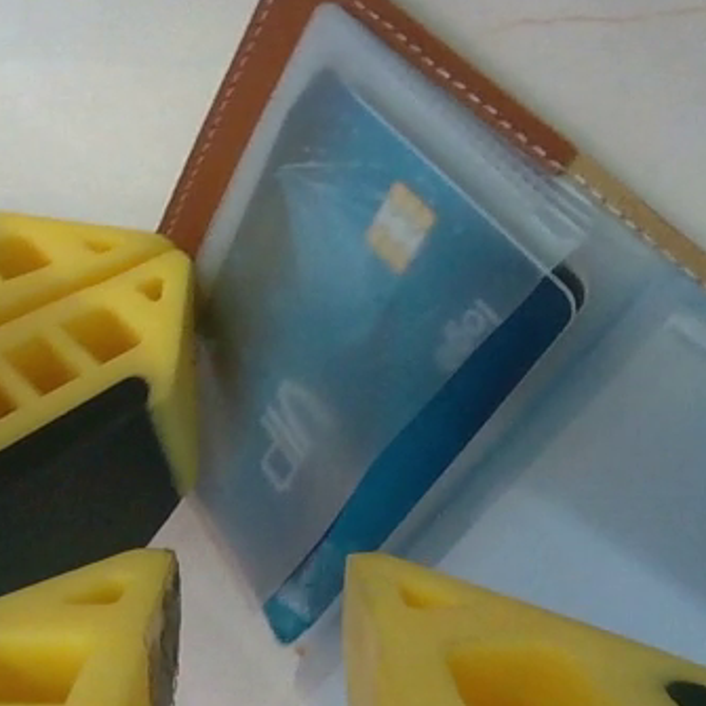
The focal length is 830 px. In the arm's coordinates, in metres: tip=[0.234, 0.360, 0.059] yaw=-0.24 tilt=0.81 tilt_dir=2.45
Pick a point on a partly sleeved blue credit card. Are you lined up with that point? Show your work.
Partly sleeved blue credit card: pixel (371, 359)
Spot straight below the gripper: (437, 496)
Error right in the image ≈ -0.010 m
Error up in the image ≈ 0.019 m
Image right, in the arm's axes = (cos(yaw), sin(yaw)) = (cos(-0.24), sin(-0.24)) = (0.971, -0.238)
Image up, in the arm's axes = (-sin(yaw), cos(yaw)) = (0.238, 0.971)
Move = error right * image right + error up * image up = -0.010 * (0.971, -0.238) + 0.019 * (0.238, 0.971) = (-0.005, 0.021) m
New position = tip + move = (0.234, 0.360) + (-0.005, 0.021) = (0.229, 0.381) m
Distance to move = sqrt((-0.005)^2 + 0.021^2) = 0.022 m
Lined up (within 0.02 m)? 0.022 >= 0.02, so no
